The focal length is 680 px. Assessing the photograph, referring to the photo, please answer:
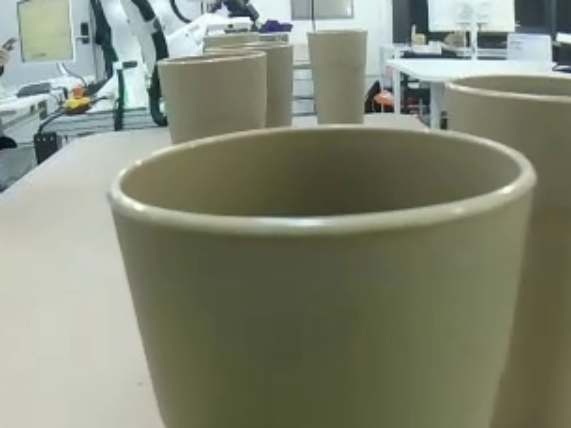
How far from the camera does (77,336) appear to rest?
426 millimetres

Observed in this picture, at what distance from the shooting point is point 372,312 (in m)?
0.108

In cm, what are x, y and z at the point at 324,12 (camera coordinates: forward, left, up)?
(578.7, -34.0, 179.3)

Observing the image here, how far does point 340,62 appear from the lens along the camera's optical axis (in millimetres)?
936

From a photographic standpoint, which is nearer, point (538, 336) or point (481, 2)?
point (538, 336)

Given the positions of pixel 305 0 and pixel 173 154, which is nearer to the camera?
pixel 173 154

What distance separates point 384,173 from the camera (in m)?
0.179

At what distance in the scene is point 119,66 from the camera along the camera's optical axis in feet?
8.188

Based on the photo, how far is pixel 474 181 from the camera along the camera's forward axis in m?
0.157

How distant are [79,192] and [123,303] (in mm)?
357

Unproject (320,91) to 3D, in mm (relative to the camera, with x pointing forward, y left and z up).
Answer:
(966, -50, 179)

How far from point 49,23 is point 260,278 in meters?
3.323

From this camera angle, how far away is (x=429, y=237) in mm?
107

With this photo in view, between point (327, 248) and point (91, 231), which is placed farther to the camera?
point (91, 231)

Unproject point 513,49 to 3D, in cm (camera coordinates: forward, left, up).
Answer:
(497.4, -177.0, 131.5)

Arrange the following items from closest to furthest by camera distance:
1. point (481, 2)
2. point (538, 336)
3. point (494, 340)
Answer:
point (494, 340), point (538, 336), point (481, 2)

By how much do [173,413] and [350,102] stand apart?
85.6 centimetres

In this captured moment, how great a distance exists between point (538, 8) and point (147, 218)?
6.743 metres

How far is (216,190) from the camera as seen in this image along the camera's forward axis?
0.175 m

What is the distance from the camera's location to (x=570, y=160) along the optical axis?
24.2cm

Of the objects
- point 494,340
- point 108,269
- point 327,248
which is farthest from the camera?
point 108,269

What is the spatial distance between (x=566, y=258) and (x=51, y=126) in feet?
8.133

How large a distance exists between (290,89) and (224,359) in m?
0.577
